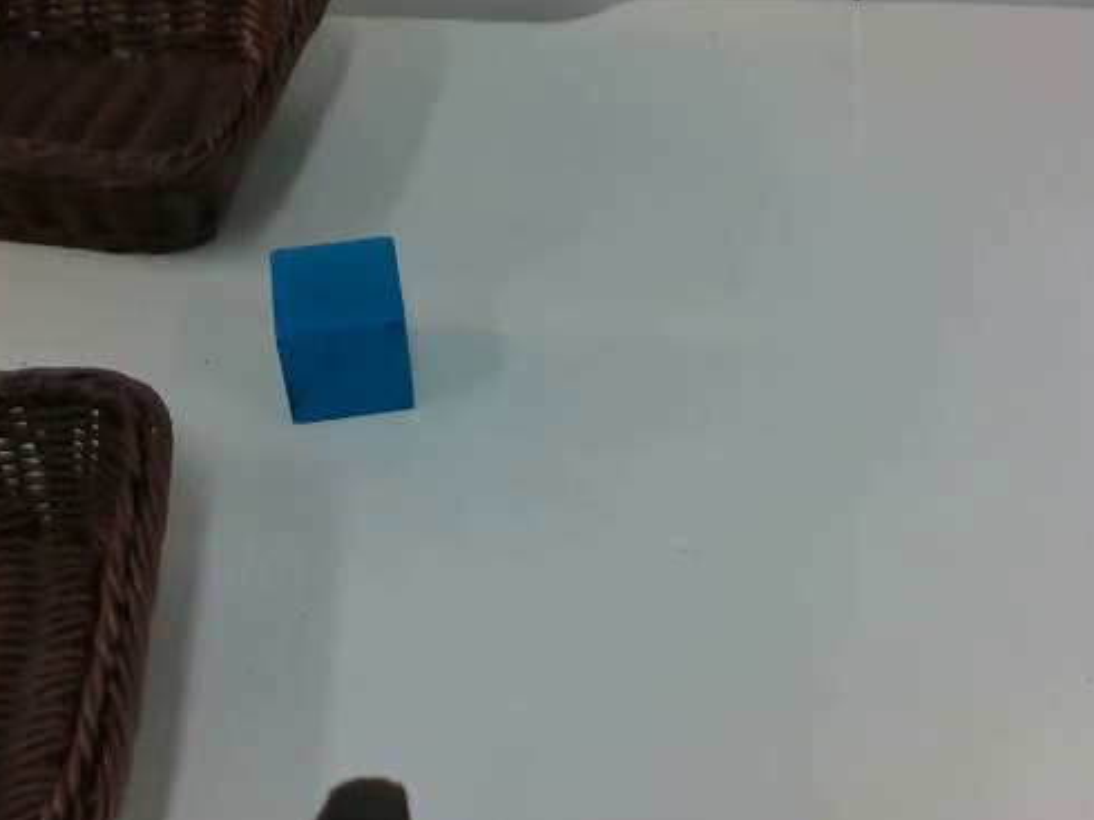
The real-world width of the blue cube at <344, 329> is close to 0.048 m.
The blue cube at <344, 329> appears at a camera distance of 0.500 m.
